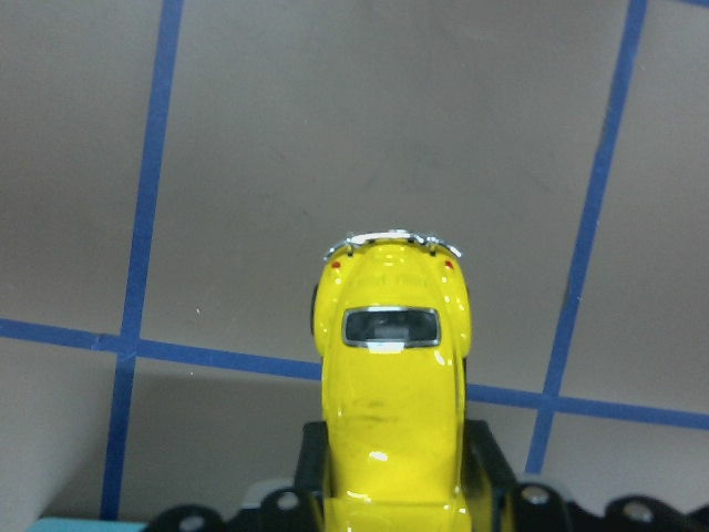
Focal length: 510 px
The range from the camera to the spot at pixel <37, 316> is 27.1 centimeters.
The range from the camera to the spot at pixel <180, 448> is 28.4 centimeters.
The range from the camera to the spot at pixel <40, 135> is 25.9 centimeters.
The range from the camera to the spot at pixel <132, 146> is 26.3 centimeters.
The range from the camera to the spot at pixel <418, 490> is 13.8 centimeters.
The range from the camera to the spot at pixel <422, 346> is 13.8 centimeters.
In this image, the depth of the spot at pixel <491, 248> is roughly 28.1 centimeters.
